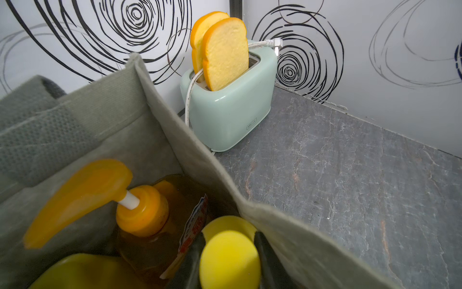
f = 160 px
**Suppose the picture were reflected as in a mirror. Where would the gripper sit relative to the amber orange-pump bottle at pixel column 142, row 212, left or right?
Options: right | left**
left

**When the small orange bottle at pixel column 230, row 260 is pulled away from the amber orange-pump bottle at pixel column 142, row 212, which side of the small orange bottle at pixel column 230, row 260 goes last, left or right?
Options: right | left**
left

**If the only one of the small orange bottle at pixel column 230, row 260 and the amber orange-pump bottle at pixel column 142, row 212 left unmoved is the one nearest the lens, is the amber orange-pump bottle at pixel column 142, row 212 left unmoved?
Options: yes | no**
no

